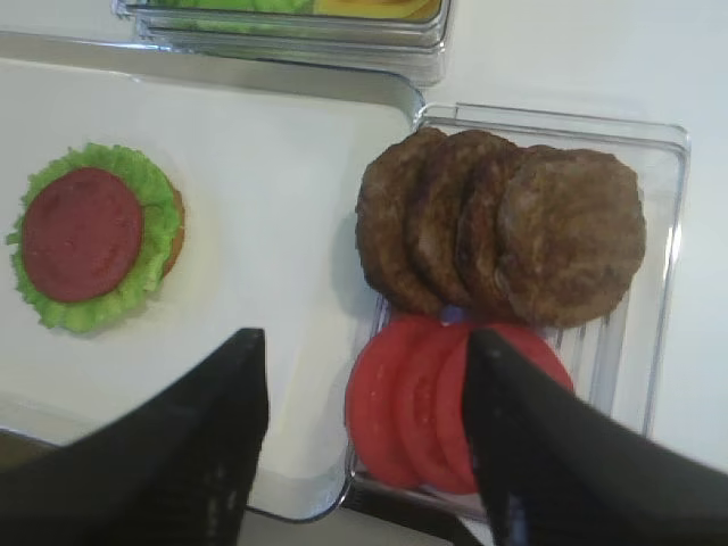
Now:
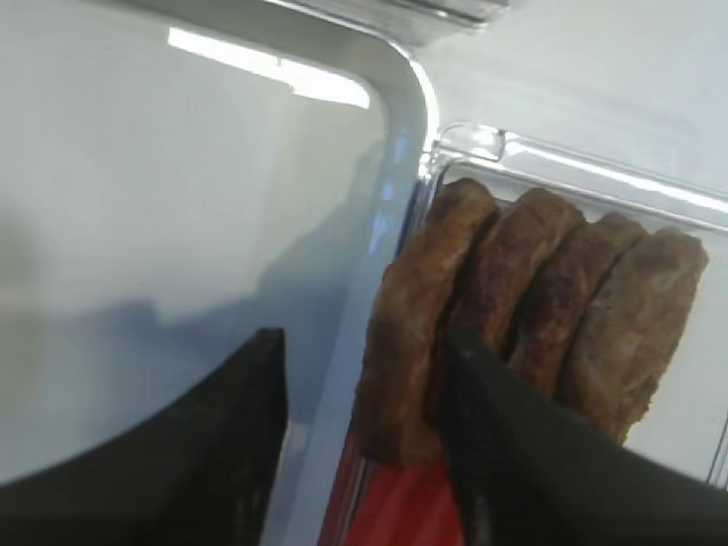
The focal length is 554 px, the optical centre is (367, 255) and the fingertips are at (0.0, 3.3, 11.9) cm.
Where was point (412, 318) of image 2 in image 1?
[378, 181]
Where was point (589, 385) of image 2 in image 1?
[505, 229]
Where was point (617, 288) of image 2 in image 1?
[522, 171]
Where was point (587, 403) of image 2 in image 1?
[507, 243]
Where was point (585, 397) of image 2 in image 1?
[506, 239]
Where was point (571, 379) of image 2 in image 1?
[497, 230]
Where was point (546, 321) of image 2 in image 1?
[473, 192]
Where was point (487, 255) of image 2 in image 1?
[432, 156]
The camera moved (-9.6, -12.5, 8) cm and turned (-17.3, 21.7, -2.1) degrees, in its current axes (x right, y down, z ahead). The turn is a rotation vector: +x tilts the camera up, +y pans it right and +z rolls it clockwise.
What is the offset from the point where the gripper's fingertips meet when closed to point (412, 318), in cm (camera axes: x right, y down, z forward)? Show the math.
Match in image 1: (378, 181)
Lens distortion: small
Corrected for the turn = (378, 181) rotated by (17.3, -21.7, 2.1) degrees = (154, -21)
Parallax in y = -21 − 318 = -339 px
Pixels from centre = -21 − 255 = -276 px
Depth = (focal length × move down − pixels from centre × move ahead) ÷ parallax = (554 × (-12.5) − (-276) × 8) ÷ (-339) = (-6925 − (-2208)) ÷ (-339) = -4717 ÷ (-339) = 13.9 cm
Right of the camera = (x − centre x) × depth ÷ focal length = (412 − 367) × 13.9 ÷ 554 = 1.1 cm
Down from the camera = (y − centre y) × depth ÷ focal length = (318 − 255) × 13.9 ÷ 554 = 1.6 cm
Offset = (right, down, depth) − fingertips = (1.1, 1.6, 13.9) − (0.0, 3.3, 11.9) = (1.1, -1.7, 2.0) cm
Would closing now pinch that exact spot? no
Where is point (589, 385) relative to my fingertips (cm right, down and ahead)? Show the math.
Match in image 1: (505, 229)
Lens distortion: small
Corrected for the turn = (505, 229) rotated by (17.3, -21.7, 2.1) degrees = (296, 56)
Parallax in y = 56 − 385 = -329 px
Pixels from centre = 56 − 255 = -199 px
Depth = (focal length × move down − pixels from centre × move ahead) ÷ parallax = (554 × (-12.5) − (-199) × 8) ÷ (-329) = (-6925 − (-1592)) ÷ (-329) = -5333 ÷ (-329) = 16.2 cm
Right of the camera = (x − centre x) × depth ÷ focal length = (589 − 367) × 16.2 ÷ 554 = 6.5 cm
Down from the camera = (y − centre y) × depth ÷ focal length = (385 − 255) × 16.2 ÷ 554 = 3.8 cm
Offset = (right, down, depth) − fingertips = (6.5, 3.8, 16.2) − (0.0, 3.3, 11.9) = (6.5, 0.5, 4.3) cm
Would closing now pinch that exact spot? no
